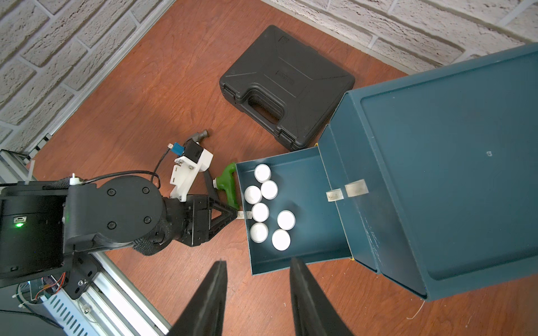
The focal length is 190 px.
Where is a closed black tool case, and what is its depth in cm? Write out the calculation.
Pixel: (286, 84)
Opposite edges: (257, 123), (312, 48)
Size in pixels = √((312 − 257)² + (123 − 48)²) = 93 px
Real size ≈ 19.8 cm
Distance from the camera = focal length × real size / size in pixels = 190 × 19.8 / 93 = 40.5 cm
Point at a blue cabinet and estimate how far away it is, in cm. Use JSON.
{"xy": [466, 174], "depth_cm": 17.2}
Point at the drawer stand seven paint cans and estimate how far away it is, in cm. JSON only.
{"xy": [259, 211], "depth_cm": 35.9}
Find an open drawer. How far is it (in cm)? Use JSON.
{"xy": [314, 189], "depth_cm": 39.1}
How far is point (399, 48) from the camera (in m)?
0.417
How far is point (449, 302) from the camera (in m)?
0.332
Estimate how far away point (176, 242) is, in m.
0.388
